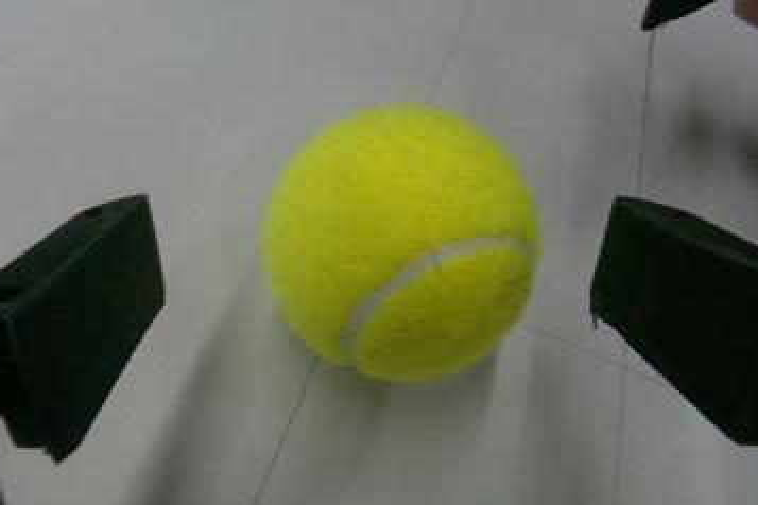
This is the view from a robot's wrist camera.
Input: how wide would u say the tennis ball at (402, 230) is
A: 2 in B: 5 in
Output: A
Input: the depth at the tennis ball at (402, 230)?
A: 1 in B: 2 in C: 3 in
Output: C
